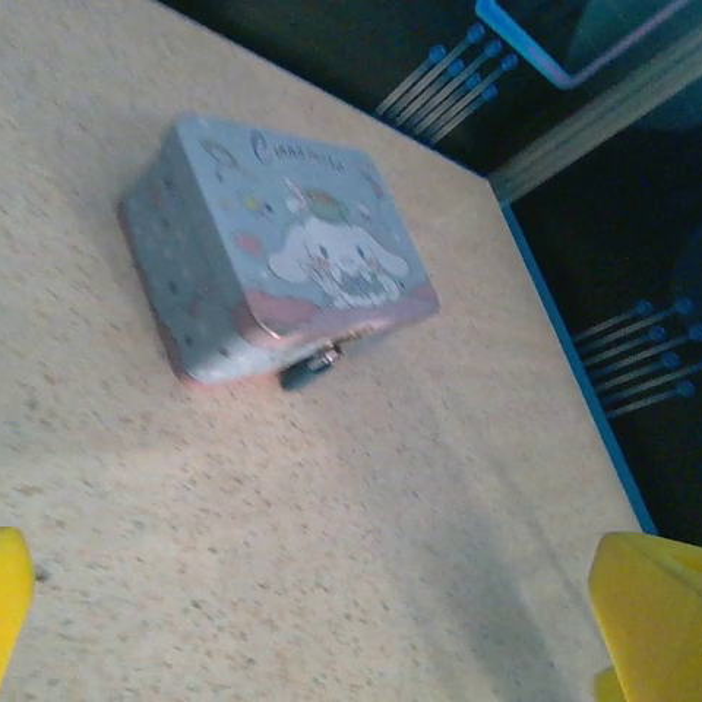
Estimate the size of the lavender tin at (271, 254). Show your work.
Actual span ≈ 15.5 cm
Edges: (211, 117), (321, 369)
Span in pixels = √((321 - 211)² + (369 - 117)²) = 275 px
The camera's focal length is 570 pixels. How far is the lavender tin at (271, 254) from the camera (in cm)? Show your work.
Depth = focal length · actual span / span in pixels = 570 · 15.5 / 275 = 32.1 cm
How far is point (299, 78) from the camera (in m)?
0.565
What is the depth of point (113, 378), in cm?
28.6
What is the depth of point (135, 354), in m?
0.300
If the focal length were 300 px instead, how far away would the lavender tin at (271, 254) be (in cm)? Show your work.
Depth = focal length · actual span / span in pixels = 300 · 15.5 / 275 = 16.9 cm
